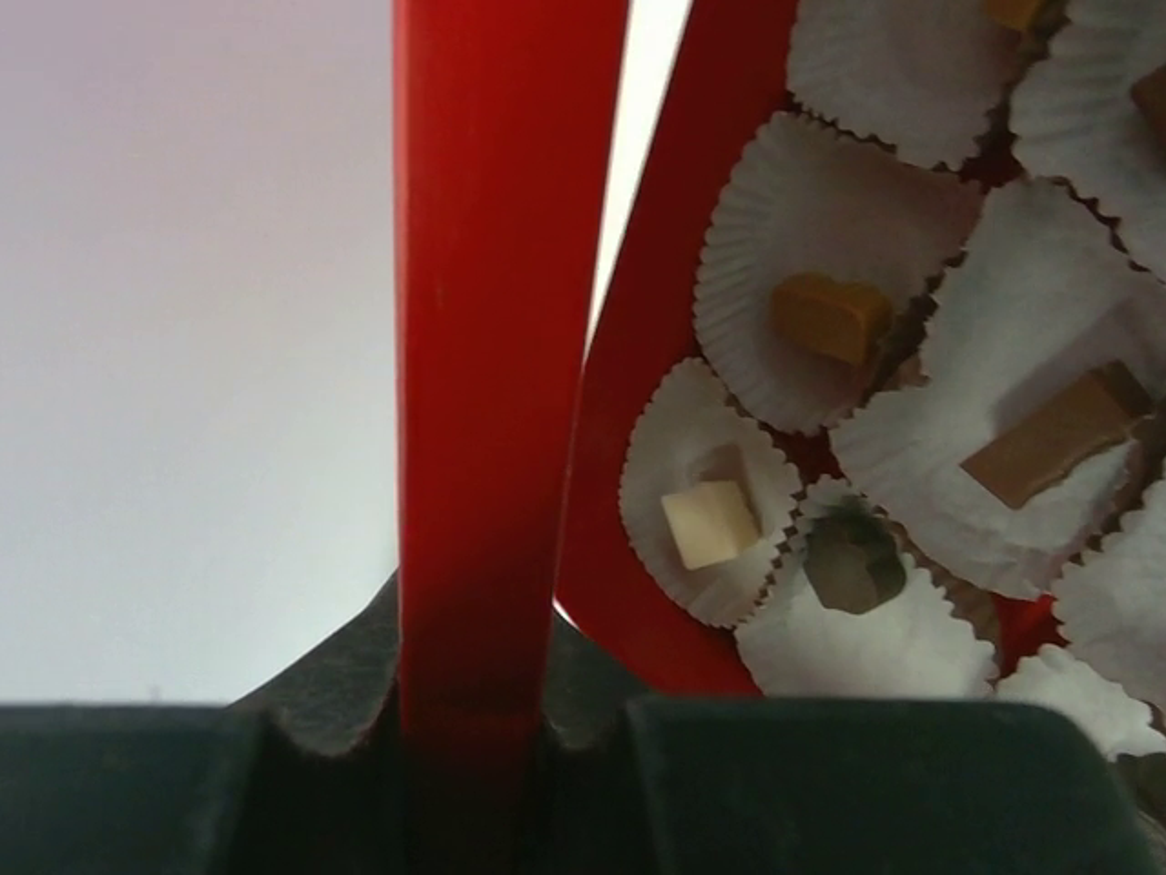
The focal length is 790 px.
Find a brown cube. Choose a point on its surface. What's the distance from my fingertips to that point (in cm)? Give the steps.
Where the fingertips would meet: pixel (473, 534), depth ≈ 14.9 cm
Brown cube: pixel (1083, 420), depth ≈ 17.0 cm
Forward = object depth - fingertip depth = 17.0 - 14.9 = 2.1 cm
Right of the fingertips ≈ 13.2 cm
Down from the fingertips ≈ -2.2 cm
Total distance = √(forward² + right² + down²) = √(2.1² + 13.2² + (-2.2)²) = 13.5 cm
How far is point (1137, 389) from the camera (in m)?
0.163
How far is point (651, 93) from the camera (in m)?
0.288
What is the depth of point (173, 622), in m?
0.472
